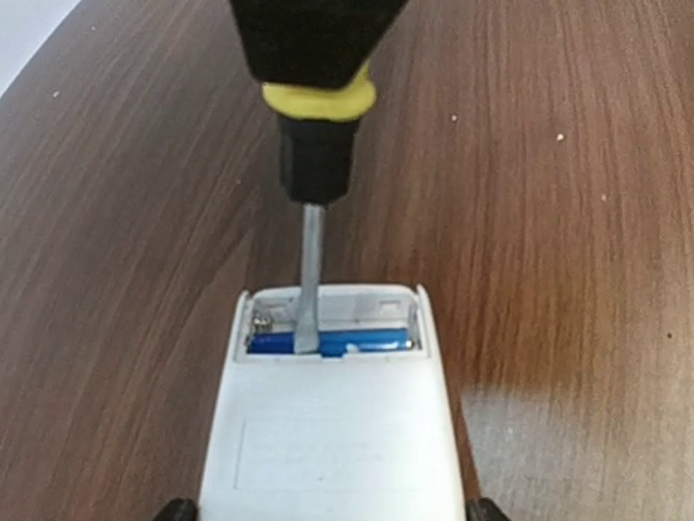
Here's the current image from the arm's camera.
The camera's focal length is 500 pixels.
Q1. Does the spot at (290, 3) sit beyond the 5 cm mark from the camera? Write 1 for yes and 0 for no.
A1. 1

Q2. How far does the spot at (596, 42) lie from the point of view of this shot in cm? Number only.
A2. 18.5

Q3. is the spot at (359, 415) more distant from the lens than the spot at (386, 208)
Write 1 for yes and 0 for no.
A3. 0

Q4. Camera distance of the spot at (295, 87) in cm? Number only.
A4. 7.3

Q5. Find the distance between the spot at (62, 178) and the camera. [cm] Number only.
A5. 27.9

